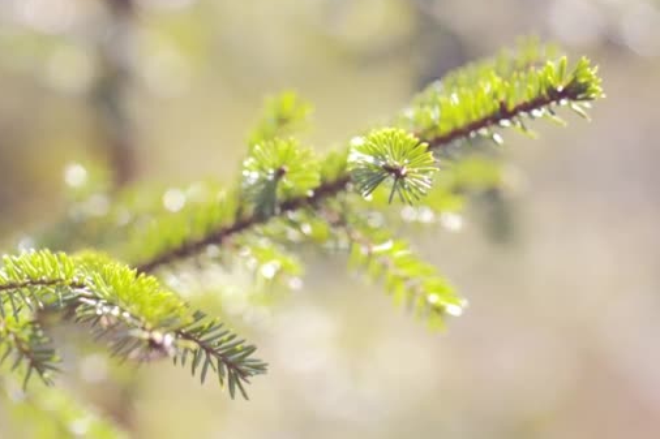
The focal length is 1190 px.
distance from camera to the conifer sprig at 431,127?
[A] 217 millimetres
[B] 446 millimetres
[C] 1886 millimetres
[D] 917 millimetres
B
